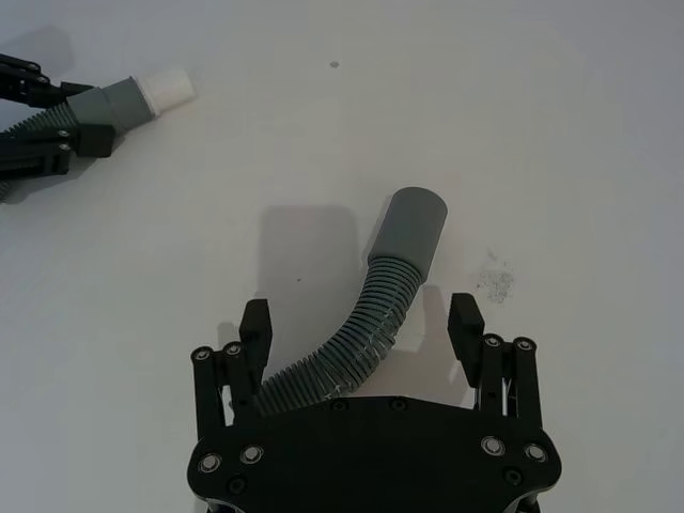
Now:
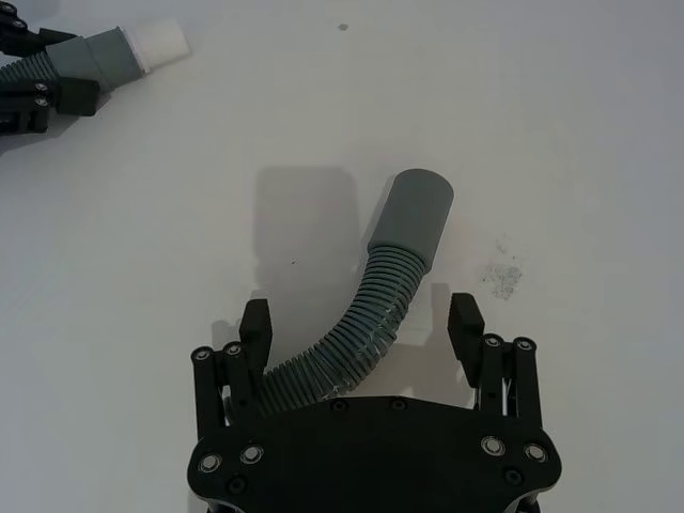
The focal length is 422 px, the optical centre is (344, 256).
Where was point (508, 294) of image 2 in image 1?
[502, 298]
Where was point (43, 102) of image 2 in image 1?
[66, 146]
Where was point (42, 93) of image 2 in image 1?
[65, 139]
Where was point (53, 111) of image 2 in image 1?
[74, 154]
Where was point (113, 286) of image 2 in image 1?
[130, 311]
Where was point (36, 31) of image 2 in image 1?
[58, 85]
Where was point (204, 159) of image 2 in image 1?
[211, 190]
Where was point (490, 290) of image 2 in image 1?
[484, 295]
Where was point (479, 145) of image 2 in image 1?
[466, 163]
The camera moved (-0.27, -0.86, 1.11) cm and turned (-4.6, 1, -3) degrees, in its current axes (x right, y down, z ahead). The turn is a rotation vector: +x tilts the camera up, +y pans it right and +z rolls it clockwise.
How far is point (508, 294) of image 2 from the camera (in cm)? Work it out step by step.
In image 1: (502, 298)
Lens distortion: small
With the camera's turn undone = (502, 298) rotated by (4.6, -1, 3) degrees = (491, 272)
Parallax in y = 272 - 294 = -22 px
Pixels from centre = 272 - 256 = 16 px
Depth = (focal length · move down - pixels from centre · move ahead) / parallax = (422 · (-0.86) - 16 · 1.11) / (-22) = (-362.92 - 17.76) / (-22) = -380.68 / (-22) = 17.3 cm
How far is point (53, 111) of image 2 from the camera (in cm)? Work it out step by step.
In image 1: (74, 154)
Lens distortion: small
With the camera's turn undone = (74, 154) rotated by (4.6, -1, 3) degrees = (63, 101)
Parallax in x = 63 - 53 = 10 px
Pixels from centre = 63 - 344 = -281 px
Depth = (focal length · move right - pixels from centre · move ahead) / parallax = (422 · (-0.27) - (-281) · 1.11) / 10 = (-113.94 - (-311.91)) / 10 = 197.97 / 10 = 19.8 cm
